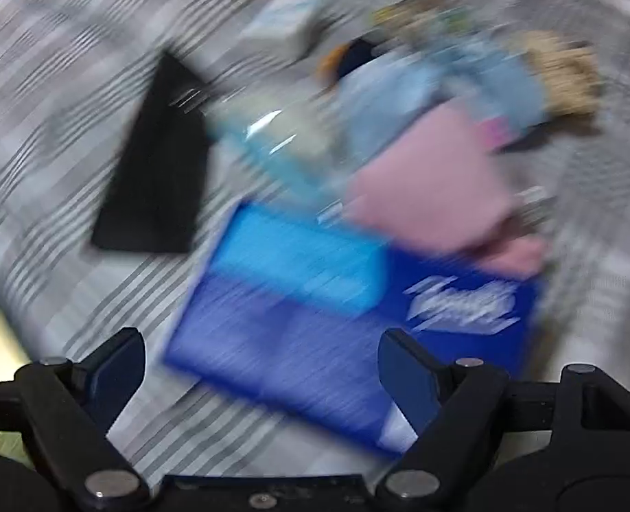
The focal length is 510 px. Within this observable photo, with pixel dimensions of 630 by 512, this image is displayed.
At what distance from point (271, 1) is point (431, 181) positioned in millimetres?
307

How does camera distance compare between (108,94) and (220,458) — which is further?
(108,94)

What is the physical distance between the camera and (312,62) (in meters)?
0.411

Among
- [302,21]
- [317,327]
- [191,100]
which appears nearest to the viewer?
[317,327]

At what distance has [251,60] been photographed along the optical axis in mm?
421

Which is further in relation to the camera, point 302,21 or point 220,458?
point 302,21

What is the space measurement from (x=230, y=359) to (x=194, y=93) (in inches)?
8.79

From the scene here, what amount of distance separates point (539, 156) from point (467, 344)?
0.582 feet

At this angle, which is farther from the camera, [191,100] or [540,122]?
[191,100]

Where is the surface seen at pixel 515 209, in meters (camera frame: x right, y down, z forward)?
(0.107, -0.023, 0.258)

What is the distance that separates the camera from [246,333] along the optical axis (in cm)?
22.2

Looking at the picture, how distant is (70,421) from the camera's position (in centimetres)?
7.0

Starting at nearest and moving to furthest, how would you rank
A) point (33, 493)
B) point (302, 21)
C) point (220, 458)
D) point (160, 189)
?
point (33, 493) → point (220, 458) → point (160, 189) → point (302, 21)

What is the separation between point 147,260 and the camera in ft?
1.038

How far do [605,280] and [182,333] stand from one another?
0.764 feet

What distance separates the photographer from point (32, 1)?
530 mm

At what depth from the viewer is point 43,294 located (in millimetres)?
319

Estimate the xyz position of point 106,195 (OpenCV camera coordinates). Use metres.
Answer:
(-0.120, -0.034, 0.278)

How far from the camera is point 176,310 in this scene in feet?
0.961

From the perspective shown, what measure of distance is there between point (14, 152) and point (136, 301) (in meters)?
0.209

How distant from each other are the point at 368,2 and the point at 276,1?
0.091m

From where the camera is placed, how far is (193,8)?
44.7 cm

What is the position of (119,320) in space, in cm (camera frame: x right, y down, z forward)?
(-11.9, 4.1, 29.7)
